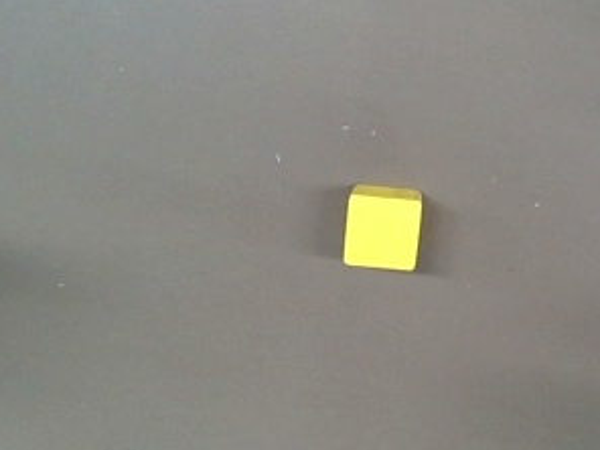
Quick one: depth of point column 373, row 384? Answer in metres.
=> 0.608 m.
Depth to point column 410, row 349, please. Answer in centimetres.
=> 59.8 cm.
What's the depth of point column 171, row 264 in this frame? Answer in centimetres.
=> 61.3 cm.
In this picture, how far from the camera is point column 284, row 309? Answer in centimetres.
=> 60.6 cm.
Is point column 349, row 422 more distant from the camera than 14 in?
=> Yes.
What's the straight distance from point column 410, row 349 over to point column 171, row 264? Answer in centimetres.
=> 19.1 cm.
